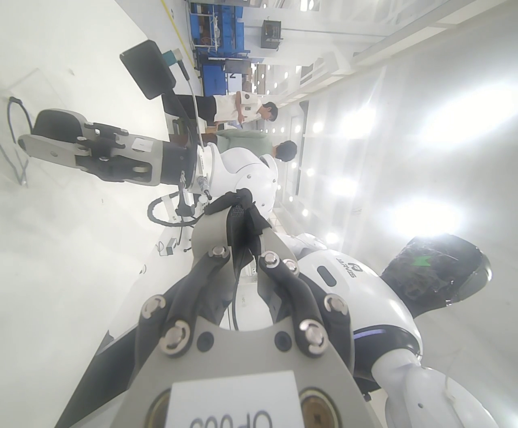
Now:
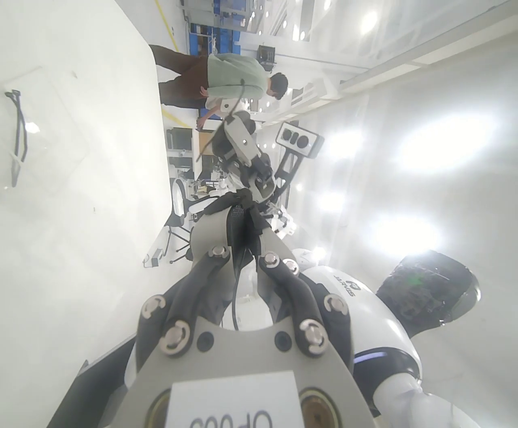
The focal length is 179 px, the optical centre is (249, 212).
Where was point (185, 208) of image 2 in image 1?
[195, 198]
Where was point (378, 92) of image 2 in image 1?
[396, 63]
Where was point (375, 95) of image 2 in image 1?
[392, 67]
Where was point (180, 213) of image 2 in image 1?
[191, 203]
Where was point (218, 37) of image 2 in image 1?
[220, 15]
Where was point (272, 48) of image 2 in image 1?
[278, 22]
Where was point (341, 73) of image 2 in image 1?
[354, 45]
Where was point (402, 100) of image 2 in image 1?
[423, 70]
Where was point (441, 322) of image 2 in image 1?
[447, 302]
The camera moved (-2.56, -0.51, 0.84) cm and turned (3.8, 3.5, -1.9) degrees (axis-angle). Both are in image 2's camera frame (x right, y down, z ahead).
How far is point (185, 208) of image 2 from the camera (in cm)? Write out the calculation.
Same point in image 1: (195, 198)
Lens distortion: small
Without the rotation = (195, 198) rotated by (-3.8, -3.5, 1.9) degrees = (183, 208)
Shift in x = 183 - 185 = -2 px, too small to triangulate
Depth ~ 270.3 cm
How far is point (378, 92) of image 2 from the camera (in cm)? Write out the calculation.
Same point in image 1: (396, 63)
Lens distortion: small
Without the rotation = (396, 63) rotated by (-3.8, -3.5, 1.9) degrees = (376, 92)
Shift in x = 376 - 378 = -2 px, too small to triangulate
Depth ~ 378.7 cm
